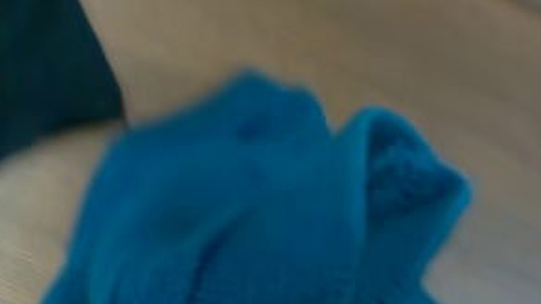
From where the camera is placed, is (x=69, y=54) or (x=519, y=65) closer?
(x=69, y=54)

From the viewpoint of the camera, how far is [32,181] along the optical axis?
0.362m

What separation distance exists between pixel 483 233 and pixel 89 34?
0.328 m

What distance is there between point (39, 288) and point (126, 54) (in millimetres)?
167

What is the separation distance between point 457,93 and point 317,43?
123 mm

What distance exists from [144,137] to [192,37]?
8.7cm

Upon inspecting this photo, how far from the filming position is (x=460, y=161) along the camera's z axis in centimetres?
49.7

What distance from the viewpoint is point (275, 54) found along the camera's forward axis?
452mm

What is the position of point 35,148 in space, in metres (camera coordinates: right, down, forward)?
(-0.151, -0.002, 0.366)

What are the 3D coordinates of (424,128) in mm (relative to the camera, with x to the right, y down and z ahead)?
(114, -19, 491)

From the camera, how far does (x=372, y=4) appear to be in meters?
0.498

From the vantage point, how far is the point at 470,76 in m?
0.520

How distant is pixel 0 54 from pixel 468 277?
1.212 ft

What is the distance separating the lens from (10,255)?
34.8 cm

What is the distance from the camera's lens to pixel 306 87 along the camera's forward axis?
1.496 ft

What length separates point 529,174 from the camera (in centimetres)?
52.2

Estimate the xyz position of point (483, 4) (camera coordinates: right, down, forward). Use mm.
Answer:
(175, -125, 543)

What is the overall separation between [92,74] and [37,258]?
12.5cm

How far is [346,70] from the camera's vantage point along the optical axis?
18.67 inches
